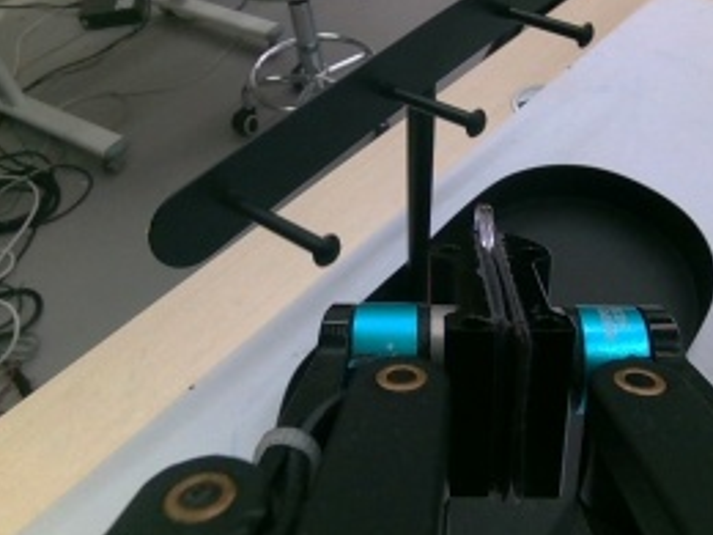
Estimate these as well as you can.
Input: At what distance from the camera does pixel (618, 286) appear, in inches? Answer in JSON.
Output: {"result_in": 13.7}
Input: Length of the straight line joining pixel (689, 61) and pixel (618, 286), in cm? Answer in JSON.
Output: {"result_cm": 28.7}
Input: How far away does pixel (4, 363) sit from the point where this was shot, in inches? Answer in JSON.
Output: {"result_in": 47.6}
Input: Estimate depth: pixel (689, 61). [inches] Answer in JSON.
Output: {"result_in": 19.7}
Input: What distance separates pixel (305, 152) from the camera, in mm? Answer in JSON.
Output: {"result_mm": 187}
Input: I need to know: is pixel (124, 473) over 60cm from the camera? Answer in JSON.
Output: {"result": false}
